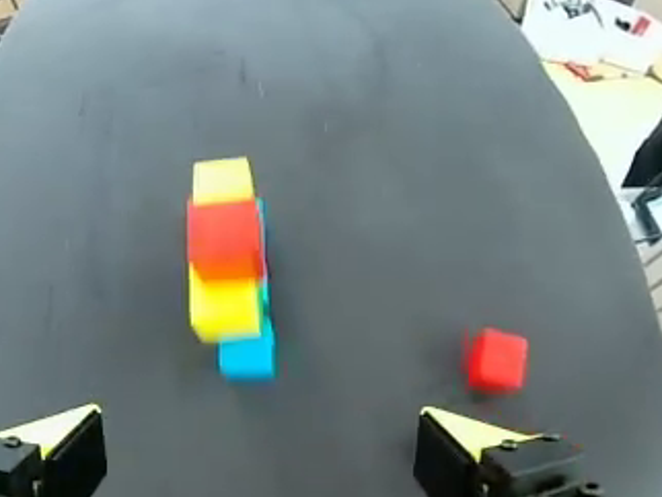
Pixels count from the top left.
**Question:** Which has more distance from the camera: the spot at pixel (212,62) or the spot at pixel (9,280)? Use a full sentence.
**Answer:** From the camera's viewpoint, the farther of the spot at pixel (9,280) and the spot at pixel (212,62) is the spot at pixel (212,62).

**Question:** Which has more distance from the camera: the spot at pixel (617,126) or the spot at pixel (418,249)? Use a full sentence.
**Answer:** From the camera's viewpoint, the farther of the spot at pixel (418,249) and the spot at pixel (617,126) is the spot at pixel (617,126).

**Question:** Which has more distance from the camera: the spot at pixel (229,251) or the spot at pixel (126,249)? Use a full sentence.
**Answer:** From the camera's viewpoint, the farther of the spot at pixel (126,249) and the spot at pixel (229,251) is the spot at pixel (126,249).

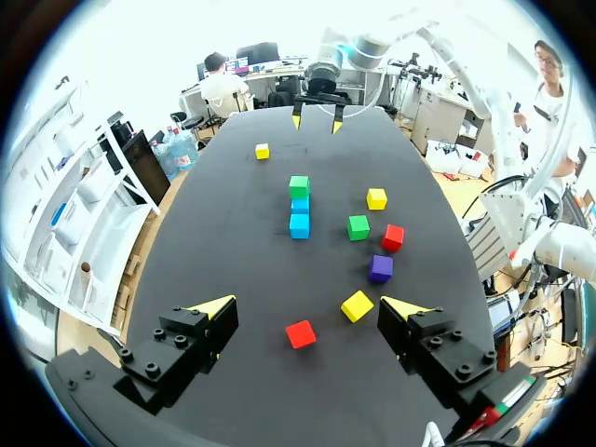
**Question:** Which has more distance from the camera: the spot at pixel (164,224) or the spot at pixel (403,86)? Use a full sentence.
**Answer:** From the camera's viewpoint, the farther of the spot at pixel (403,86) and the spot at pixel (164,224) is the spot at pixel (403,86).

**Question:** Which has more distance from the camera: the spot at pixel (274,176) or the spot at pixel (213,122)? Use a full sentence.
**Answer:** From the camera's viewpoint, the farther of the spot at pixel (213,122) and the spot at pixel (274,176) is the spot at pixel (213,122).

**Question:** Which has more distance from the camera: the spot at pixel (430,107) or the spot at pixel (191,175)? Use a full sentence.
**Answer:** From the camera's viewpoint, the farther of the spot at pixel (191,175) and the spot at pixel (430,107) is the spot at pixel (430,107).

